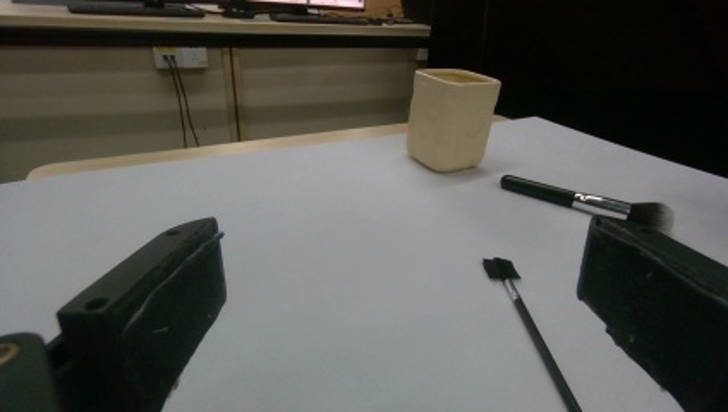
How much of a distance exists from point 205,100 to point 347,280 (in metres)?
1.370

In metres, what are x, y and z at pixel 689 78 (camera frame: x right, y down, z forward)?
(0.689, -0.273, 0.785)

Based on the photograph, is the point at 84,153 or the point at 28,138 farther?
the point at 84,153

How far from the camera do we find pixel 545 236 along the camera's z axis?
0.348m

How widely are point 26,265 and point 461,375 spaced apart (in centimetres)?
31.0

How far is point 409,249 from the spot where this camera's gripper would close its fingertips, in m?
0.205

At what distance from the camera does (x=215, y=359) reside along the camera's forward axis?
8.28 inches

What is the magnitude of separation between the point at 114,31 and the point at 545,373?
1.111m

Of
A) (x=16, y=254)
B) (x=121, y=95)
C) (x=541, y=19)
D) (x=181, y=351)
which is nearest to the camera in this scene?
(x=181, y=351)

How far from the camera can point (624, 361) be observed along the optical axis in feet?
0.748

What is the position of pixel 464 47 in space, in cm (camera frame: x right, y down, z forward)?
(38.2, -61.0, 142.0)

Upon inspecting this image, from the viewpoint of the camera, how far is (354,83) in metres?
1.728

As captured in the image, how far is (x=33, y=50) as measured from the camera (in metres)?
1.087

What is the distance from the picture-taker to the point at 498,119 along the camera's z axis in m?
0.768

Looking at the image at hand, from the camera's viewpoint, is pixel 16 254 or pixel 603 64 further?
pixel 603 64

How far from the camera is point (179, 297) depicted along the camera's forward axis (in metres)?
0.072

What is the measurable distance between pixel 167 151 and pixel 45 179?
15.3 cm

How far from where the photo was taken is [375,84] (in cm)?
179.0

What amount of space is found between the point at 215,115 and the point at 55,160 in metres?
0.542

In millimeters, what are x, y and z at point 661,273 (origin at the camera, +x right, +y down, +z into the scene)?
(55, 13, 69)

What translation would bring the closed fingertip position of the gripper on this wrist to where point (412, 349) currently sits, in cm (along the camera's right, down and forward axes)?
(2.0, 8.0, 11.3)

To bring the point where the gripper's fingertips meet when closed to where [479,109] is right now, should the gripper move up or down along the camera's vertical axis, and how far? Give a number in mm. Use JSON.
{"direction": "up", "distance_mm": 119}

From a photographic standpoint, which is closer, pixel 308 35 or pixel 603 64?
pixel 603 64

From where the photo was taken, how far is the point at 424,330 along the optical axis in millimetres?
239

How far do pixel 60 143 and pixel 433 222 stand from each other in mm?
1399

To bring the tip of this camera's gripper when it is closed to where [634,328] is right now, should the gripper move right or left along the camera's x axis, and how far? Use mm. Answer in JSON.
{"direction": "right", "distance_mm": 45}

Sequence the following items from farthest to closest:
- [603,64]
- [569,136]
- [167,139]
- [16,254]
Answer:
[167,139] > [603,64] > [569,136] > [16,254]
